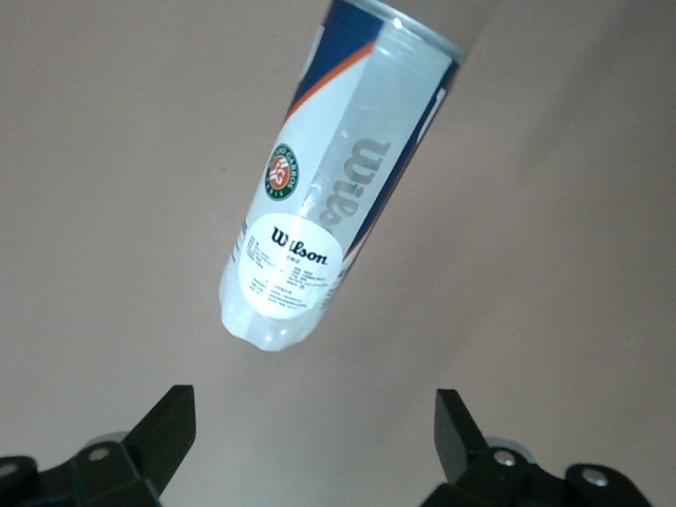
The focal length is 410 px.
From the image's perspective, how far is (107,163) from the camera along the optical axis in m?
0.303

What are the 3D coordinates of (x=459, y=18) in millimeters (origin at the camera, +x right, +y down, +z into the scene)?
(68, -137, 231)

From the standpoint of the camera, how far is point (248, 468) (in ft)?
1.418

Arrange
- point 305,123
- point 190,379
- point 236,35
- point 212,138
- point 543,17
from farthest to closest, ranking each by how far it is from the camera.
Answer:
point 190,379, point 212,138, point 236,35, point 543,17, point 305,123

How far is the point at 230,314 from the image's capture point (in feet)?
0.865

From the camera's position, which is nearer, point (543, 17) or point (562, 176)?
point (543, 17)

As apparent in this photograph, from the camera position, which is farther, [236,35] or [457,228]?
[457,228]

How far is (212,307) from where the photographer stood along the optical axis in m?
0.346

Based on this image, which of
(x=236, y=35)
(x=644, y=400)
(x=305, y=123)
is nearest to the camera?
(x=305, y=123)

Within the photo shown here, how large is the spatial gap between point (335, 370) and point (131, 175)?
0.226 m

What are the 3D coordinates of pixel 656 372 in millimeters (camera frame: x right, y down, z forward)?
(243, 88, 312)

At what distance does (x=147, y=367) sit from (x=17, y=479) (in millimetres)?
326

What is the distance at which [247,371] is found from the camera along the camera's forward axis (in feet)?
1.221

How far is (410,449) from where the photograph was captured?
38.5 cm

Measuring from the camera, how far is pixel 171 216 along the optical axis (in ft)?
1.030

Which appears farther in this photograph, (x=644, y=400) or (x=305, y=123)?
(x=644, y=400)

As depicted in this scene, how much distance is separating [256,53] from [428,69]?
12.3 centimetres

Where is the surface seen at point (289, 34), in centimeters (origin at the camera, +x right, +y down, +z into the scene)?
(-3.1, -13.7, 24.9)

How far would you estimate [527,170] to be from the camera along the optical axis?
26.3 centimetres

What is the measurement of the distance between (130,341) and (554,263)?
1.196 ft

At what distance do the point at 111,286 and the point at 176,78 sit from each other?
0.620 ft

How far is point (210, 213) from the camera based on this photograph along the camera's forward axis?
0.308 m

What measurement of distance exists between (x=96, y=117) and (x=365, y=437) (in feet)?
1.144
